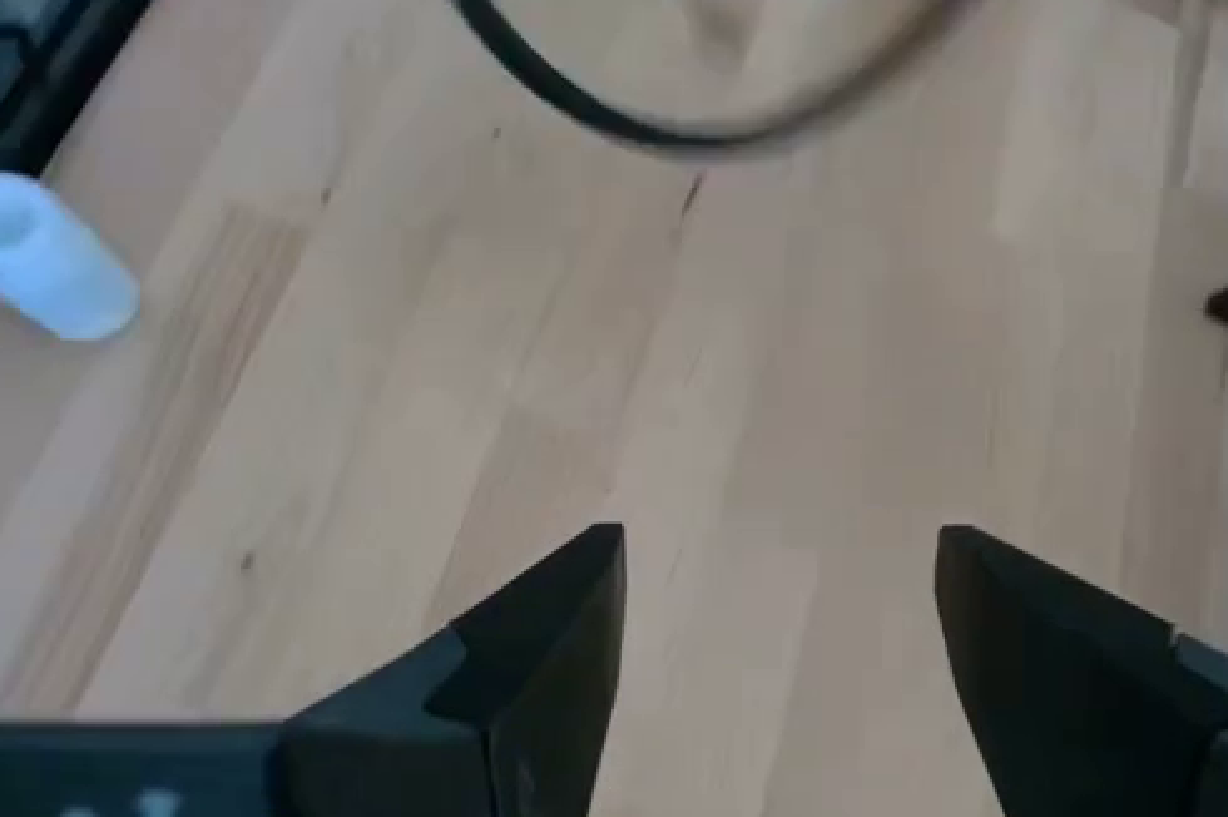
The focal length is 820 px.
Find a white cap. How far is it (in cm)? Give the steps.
Position in the image: (8, 234)
Endpoints: (3, 298), (74, 213)
Span in pixels = sqrt((74 - 3)^2 + (298 - 213)^2) = 111 px
Real span ≈ 3.4 cm
Depth = focal length * real span / span in pixels = 820 * 3.4 / 111 = 25.1 cm
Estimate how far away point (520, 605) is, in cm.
8.1
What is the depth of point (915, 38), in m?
0.42
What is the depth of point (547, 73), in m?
0.36
